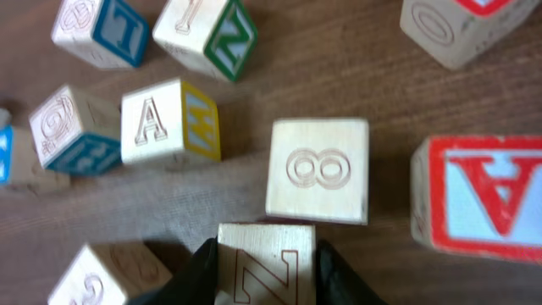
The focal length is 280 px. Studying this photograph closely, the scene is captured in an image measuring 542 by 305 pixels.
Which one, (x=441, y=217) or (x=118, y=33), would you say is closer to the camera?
(x=441, y=217)

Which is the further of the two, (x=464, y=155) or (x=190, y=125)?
(x=190, y=125)

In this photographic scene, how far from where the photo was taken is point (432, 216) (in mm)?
71

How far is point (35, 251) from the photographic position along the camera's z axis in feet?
0.514

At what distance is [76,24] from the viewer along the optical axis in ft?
0.456

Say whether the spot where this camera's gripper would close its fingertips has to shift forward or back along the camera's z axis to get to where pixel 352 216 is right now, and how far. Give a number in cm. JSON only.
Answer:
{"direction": "back", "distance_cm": 1.7}

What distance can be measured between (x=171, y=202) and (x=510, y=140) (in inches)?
5.09

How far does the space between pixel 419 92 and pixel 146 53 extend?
0.148 m

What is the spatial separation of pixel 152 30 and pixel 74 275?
13.7 centimetres

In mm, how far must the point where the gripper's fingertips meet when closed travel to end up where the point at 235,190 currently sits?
37

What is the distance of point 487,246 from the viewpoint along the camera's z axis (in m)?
0.066

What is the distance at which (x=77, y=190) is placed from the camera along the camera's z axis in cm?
15.7

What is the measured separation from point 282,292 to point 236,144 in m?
0.069

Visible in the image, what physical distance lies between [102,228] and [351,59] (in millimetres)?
150

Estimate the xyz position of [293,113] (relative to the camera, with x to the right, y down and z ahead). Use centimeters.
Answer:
(1.1, -1.7, 12.3)

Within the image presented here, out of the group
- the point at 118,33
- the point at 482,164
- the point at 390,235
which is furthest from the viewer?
the point at 118,33

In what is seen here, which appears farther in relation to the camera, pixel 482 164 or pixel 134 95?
pixel 134 95

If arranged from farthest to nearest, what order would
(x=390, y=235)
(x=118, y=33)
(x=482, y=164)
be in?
1. (x=118, y=33)
2. (x=390, y=235)
3. (x=482, y=164)

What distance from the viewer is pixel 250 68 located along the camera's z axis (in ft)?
0.448

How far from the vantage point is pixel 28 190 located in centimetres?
15.0

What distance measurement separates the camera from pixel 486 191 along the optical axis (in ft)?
0.223

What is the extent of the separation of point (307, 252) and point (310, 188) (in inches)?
0.73

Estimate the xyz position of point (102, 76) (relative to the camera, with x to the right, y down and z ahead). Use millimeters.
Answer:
(-105, -47, 172)

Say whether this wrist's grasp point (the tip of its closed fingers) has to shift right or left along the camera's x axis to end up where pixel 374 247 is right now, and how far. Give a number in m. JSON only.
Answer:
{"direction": "right", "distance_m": 0.039}

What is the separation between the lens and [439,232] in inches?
2.74

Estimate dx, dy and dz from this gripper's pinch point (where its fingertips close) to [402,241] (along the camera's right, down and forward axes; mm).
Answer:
(48, -3, 3)

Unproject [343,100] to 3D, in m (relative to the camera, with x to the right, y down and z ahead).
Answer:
(0.032, -0.022, 0.117)
